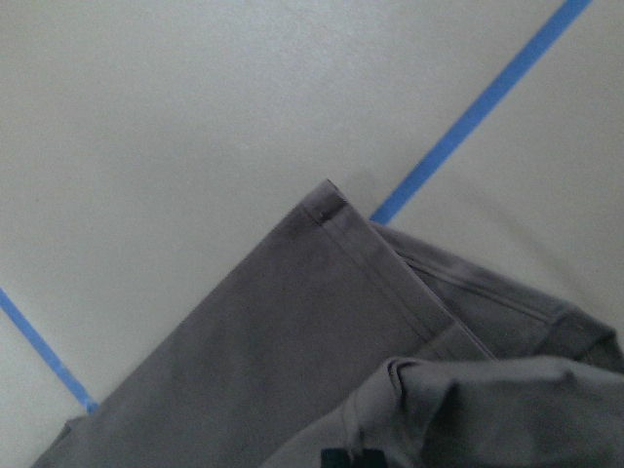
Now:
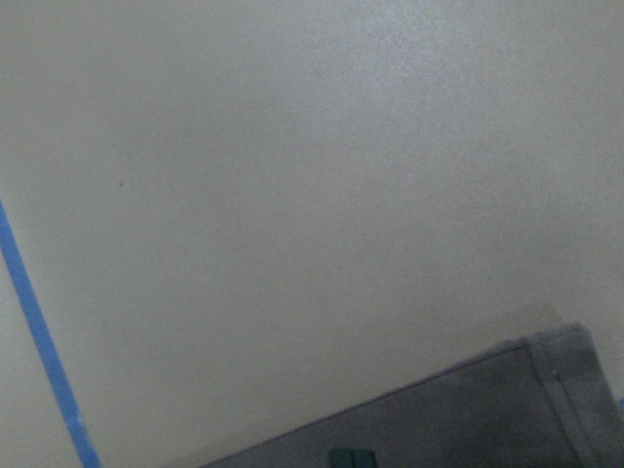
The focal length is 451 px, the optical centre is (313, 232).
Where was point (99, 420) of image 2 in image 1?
[75, 360]
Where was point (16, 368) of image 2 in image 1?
[11, 349]
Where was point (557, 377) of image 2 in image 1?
[326, 217]
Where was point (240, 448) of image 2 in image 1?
[165, 340]
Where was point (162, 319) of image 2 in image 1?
[91, 278]
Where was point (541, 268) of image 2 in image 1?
[304, 154]
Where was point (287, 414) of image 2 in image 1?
[186, 307]
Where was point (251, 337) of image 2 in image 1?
[149, 268]
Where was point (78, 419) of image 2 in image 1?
[62, 366]
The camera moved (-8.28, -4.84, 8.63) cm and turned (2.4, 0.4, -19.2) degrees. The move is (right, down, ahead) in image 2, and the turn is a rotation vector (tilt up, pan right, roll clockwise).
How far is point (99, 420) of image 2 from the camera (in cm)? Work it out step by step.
Match in image 1: (75, 360)
Lens distortion: small
Without the rotation = (75, 360) rotated by (-2.4, -0.4, 19.2) degrees = (36, 293)
Disparity in y = 293 - 420 = -127 px
Pixels from centre = 293 - 232 = 61 px
Depth = (focal length * move down - pixels from centre * move ahead) / disparity = (451 * (-4.84) - 61 * 8.63) / (-127) = (-2182.84 - 526.43) / (-127) = -2709.27 / (-127) = 21.3 cm
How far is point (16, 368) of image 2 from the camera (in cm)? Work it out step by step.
Match in image 1: (11, 349)
Lens distortion: small
Without the rotation = (11, 349) rotated by (-2.4, -0.4, 19.2) degrees = (-21, 261)
Disparity in y = 261 - 368 = -107 px
Pixels from centre = 261 - 232 = 29 px
Depth = (focal length * move down - pixels from centre * move ahead) / disparity = (451 * (-4.84) - 29 * 8.63) / (-107) = (-2182.84 - 250.27) / (-107) = -2433.11 / (-107) = 22.7 cm
